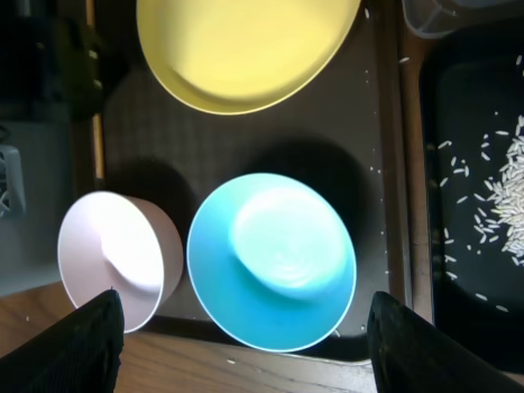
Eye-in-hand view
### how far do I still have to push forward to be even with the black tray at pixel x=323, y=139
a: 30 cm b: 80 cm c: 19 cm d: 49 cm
c

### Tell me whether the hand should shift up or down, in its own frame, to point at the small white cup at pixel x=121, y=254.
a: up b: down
b

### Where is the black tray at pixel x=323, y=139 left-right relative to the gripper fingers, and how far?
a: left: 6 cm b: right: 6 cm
b

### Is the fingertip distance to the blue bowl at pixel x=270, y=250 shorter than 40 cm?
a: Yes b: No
a

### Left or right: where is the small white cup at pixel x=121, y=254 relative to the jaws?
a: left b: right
a

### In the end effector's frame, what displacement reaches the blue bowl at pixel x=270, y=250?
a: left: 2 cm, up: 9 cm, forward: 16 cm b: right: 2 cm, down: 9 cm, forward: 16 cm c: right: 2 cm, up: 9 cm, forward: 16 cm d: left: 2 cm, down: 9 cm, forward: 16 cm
b

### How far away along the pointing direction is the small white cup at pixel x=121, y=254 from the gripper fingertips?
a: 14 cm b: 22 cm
b

